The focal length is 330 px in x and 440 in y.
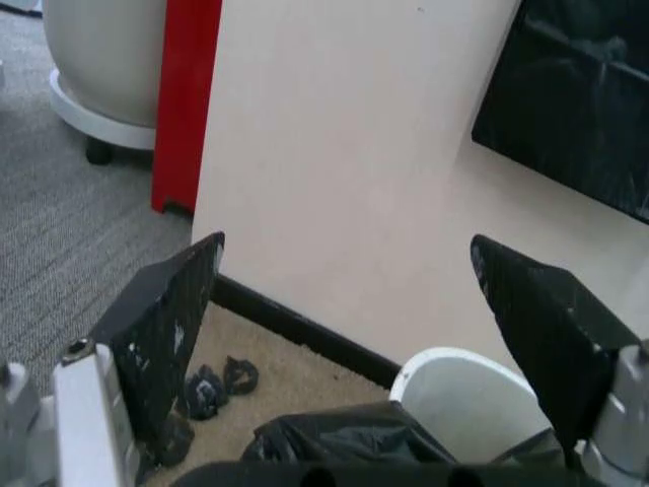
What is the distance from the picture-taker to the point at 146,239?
0.723 metres

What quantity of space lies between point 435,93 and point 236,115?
313 millimetres

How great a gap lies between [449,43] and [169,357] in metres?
0.489

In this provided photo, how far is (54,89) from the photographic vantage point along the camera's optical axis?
0.805 m

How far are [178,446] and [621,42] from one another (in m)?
0.691

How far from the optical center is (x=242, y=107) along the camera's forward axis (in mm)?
536

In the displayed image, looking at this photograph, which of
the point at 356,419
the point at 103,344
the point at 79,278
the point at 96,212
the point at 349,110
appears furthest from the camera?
the point at 96,212

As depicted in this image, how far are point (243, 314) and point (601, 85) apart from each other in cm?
62.0

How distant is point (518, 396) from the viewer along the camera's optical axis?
1.180 ft

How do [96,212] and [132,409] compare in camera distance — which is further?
[96,212]

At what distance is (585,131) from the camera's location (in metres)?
0.428

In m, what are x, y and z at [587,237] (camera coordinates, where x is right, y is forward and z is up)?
(0.413, 0.512, 0.010)

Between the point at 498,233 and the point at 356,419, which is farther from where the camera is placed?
the point at 498,233

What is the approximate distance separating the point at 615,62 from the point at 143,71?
86.2 cm

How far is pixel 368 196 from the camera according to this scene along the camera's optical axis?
55.1 cm

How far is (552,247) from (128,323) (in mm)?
609

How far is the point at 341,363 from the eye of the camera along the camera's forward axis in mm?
661

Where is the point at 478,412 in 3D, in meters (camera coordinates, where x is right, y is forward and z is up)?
(0.175, 0.371, -0.141)

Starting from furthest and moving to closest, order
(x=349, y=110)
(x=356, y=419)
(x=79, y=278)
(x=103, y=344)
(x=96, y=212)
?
(x=96, y=212)
(x=79, y=278)
(x=349, y=110)
(x=356, y=419)
(x=103, y=344)

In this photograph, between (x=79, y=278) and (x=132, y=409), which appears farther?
(x=79, y=278)

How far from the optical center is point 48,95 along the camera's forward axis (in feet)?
3.187

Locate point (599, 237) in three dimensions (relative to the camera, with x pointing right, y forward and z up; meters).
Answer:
(0.430, 0.509, 0.010)

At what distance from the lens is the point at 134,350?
0.075 metres
